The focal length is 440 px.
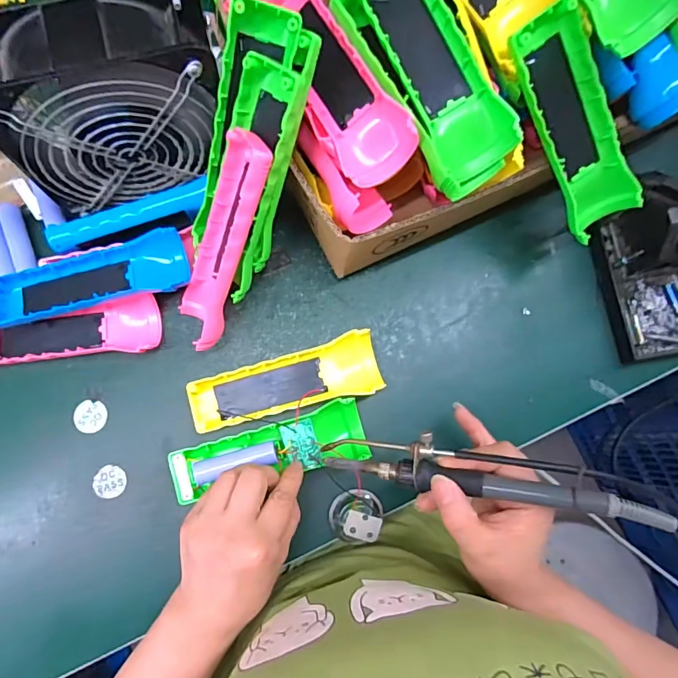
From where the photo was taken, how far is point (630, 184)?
1.170 feet

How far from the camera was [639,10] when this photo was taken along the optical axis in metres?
0.30

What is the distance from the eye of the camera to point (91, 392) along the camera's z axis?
1.173 feet

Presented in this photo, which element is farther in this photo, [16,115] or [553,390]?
[553,390]

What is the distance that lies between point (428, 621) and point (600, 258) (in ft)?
1.09

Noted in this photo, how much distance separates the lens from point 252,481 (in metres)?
0.28

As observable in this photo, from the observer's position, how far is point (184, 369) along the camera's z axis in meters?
0.37

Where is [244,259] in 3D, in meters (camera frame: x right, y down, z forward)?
(-0.070, -0.057, 0.323)

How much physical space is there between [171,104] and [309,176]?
10.6 cm

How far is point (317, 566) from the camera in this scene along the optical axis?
0.34 m

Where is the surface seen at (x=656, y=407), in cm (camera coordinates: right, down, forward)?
(58.1, 13.1, 86.1)

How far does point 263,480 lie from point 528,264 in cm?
30.2

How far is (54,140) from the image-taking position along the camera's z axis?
11.17 inches

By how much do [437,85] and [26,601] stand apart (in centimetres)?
49.5

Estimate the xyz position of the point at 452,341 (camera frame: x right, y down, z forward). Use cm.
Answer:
(9.7, 0.4, 39.3)

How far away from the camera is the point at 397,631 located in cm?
22.1

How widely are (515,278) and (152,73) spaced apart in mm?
321

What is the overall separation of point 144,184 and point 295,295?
0.493ft

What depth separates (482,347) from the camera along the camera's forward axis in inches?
15.55

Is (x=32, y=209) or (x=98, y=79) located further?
(x=32, y=209)

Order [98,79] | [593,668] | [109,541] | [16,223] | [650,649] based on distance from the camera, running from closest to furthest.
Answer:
[593,668] → [98,79] → [650,649] → [109,541] → [16,223]

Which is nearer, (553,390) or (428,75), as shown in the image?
(428,75)

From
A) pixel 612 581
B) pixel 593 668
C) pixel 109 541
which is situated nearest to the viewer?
pixel 593 668
